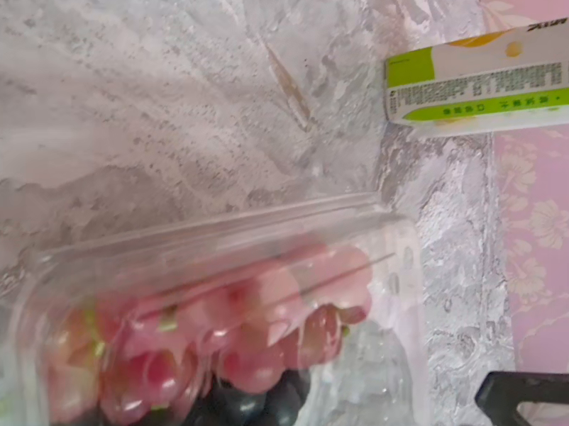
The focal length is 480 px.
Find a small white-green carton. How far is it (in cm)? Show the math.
Location: (563, 70)
Edge pixels: (515, 28), (533, 126)
Size in pixels = √((533 − 515)² + (126 − 28)²) = 100 px
Physical size ≈ 5.4 cm
Distance from the camera = focal length × physical size ÷ size in pixels = 480 × 5.4 ÷ 100 = 25.9 cm
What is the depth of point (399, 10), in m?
0.352
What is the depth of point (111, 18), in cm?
18.5
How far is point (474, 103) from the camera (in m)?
0.289
